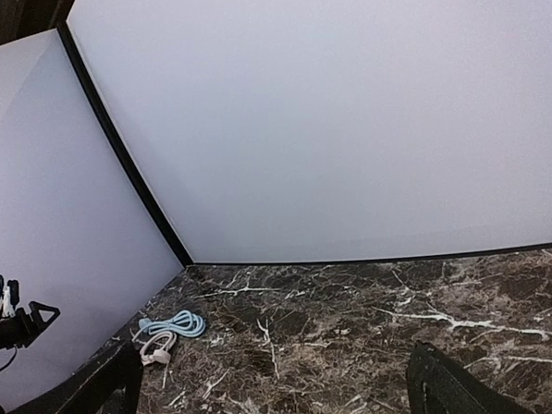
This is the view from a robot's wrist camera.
[request] In three-dimensional space, how far apart are the surface at 304,372 and the surface at 462,87?
[reply] 18.5 inches
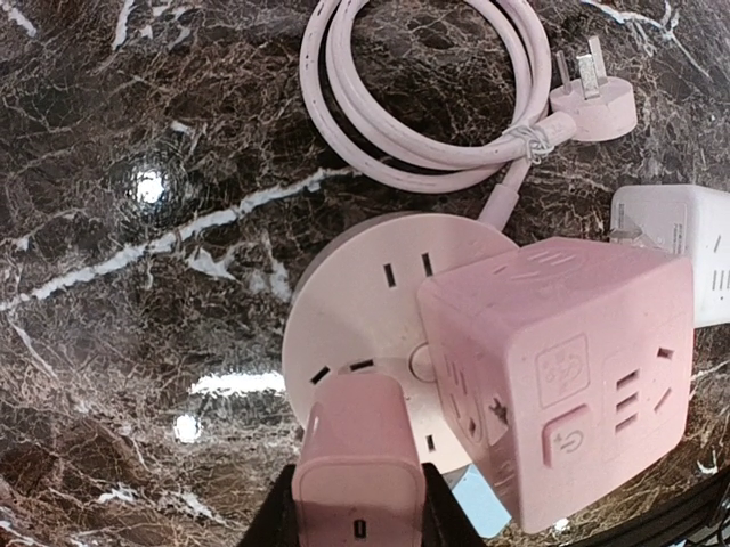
[request] In three-dimensional space, how far apart are the surface at 440,190 and the surface at 495,323?
[reply] 3.1 inches
